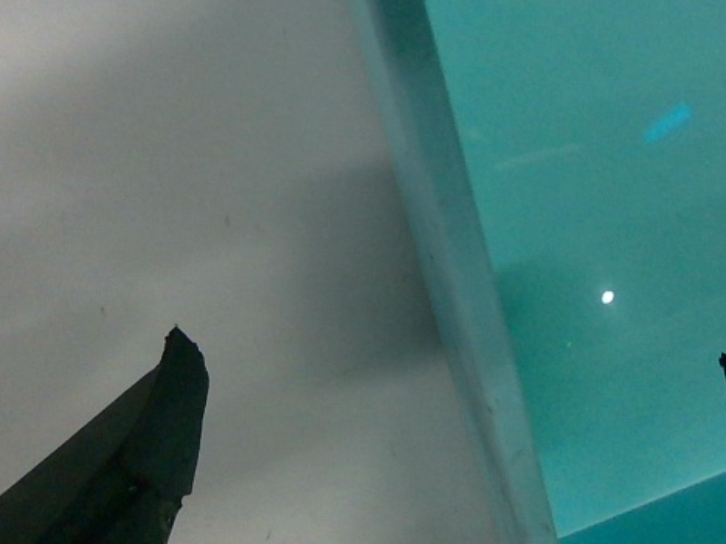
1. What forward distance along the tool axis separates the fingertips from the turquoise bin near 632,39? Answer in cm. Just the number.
7.9
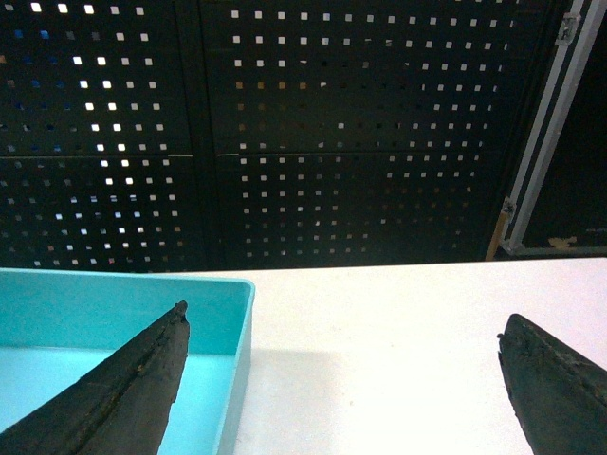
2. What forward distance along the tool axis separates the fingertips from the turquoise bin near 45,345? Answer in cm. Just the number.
21.4
